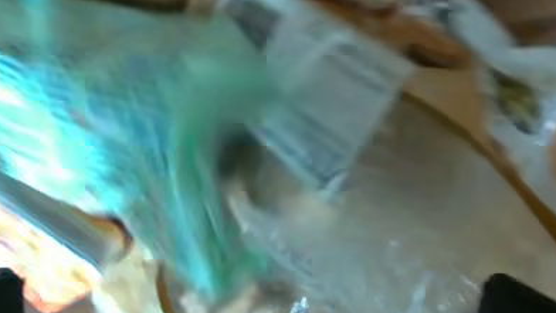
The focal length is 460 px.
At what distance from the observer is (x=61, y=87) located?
0.13m

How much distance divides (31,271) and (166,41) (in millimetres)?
114

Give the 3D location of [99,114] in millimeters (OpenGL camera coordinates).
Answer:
(-51, 12, -130)

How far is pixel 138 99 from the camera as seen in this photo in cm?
12.8

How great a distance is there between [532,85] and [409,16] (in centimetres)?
4.1

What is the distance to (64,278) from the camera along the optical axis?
0.590 ft

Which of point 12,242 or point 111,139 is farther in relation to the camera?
point 12,242

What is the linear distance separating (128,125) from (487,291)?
9.9cm

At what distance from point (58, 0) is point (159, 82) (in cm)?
4.3

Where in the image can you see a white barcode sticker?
(317,80)

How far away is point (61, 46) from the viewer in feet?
0.42

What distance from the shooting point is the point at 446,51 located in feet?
0.42

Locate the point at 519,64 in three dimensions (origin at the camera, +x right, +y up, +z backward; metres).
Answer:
(0.068, 0.026, -0.130)

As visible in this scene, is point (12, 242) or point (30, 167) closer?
point (30, 167)

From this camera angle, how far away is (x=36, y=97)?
0.13m

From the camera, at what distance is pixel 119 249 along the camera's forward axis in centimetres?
17.7

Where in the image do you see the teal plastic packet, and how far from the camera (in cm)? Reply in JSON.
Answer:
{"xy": [98, 129], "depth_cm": 13.2}

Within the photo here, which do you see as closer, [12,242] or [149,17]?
[149,17]

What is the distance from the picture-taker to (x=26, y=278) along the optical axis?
18.3 cm
